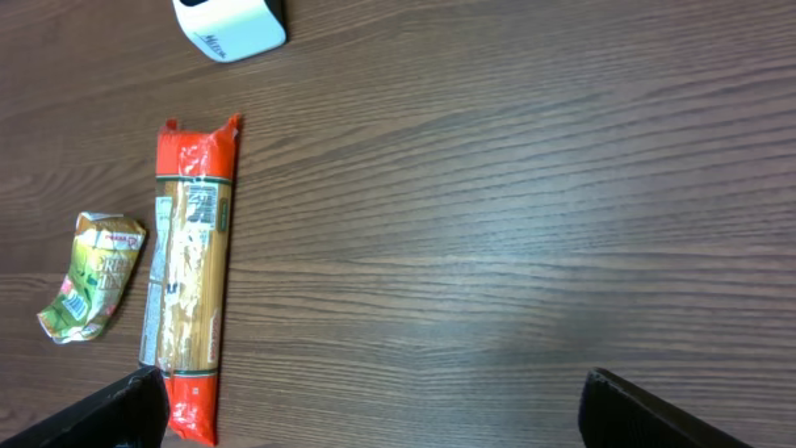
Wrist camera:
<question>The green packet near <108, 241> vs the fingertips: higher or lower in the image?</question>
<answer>Higher.</answer>
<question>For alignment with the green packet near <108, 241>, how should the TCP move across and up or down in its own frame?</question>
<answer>10.4 inches to the left / 4.3 inches down.</answer>
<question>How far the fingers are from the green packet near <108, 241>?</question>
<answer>16.5 inches.</answer>
